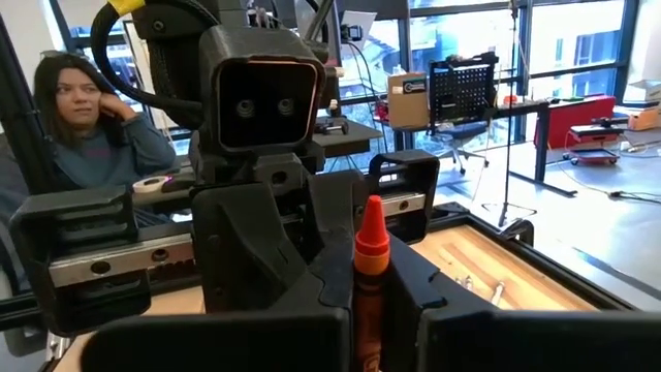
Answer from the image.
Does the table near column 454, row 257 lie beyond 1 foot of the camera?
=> yes
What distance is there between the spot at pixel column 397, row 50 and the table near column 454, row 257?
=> I get 11.3 feet.
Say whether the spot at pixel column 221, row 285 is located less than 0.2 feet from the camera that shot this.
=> no
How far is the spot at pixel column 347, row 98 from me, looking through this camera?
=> It's 11.7 feet away.
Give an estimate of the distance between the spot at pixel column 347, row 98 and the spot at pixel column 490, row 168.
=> I'd say 5.7 feet.
